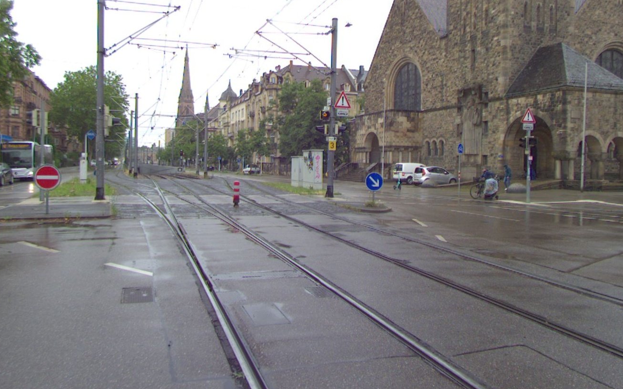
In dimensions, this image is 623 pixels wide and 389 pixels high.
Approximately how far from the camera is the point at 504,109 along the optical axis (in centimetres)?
3819

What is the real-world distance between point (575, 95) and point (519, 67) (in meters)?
6.09

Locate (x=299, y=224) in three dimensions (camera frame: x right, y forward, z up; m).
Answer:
(-0.31, 11.74, -0.69)

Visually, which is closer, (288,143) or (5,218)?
(5,218)

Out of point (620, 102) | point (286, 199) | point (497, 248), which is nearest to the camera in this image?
point (497, 248)

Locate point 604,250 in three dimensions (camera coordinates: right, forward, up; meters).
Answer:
(5.20, 9.16, -0.95)

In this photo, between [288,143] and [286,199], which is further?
[288,143]

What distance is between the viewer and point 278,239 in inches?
362

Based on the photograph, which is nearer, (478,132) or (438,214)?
(438,214)

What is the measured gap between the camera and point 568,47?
36.7 meters

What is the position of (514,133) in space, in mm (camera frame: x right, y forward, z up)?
(15624, 38332, 4580)

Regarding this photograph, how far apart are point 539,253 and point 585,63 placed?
32.8 metres

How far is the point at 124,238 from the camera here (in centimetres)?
896

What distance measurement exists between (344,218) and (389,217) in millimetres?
1488

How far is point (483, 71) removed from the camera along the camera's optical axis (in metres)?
40.1

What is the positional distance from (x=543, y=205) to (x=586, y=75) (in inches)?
677

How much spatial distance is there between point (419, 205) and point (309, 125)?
41.2m

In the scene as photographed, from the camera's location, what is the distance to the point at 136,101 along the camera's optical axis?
41.2m

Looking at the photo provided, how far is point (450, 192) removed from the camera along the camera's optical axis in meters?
30.9

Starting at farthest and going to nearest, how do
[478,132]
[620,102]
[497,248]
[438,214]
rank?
[478,132] → [620,102] → [438,214] → [497,248]

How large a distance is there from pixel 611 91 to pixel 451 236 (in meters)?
30.9

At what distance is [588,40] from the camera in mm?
43258

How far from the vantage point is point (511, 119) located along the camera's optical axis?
37.7 meters
